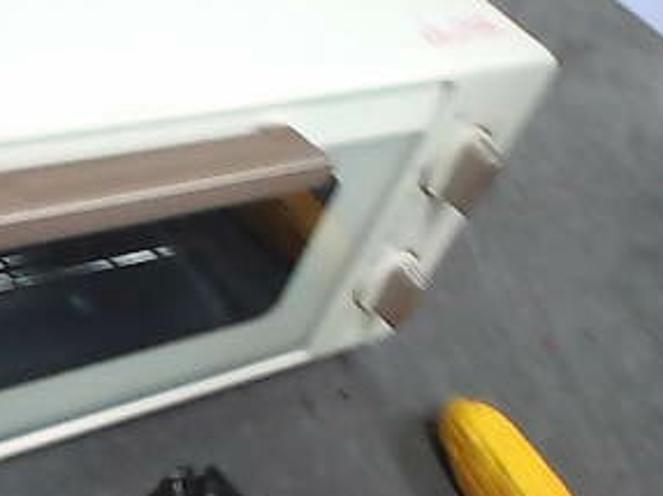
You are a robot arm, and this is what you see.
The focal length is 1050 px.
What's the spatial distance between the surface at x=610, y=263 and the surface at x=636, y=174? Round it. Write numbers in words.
thirteen centimetres
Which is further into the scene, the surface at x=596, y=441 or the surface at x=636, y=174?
the surface at x=636, y=174
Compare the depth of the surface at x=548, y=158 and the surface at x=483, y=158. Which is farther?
the surface at x=548, y=158
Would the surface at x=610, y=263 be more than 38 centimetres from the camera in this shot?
yes
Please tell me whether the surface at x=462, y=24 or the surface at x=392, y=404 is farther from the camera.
the surface at x=392, y=404
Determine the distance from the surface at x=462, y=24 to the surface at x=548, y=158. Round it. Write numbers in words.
forty centimetres
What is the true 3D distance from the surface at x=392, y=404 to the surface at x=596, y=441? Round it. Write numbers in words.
twelve centimetres
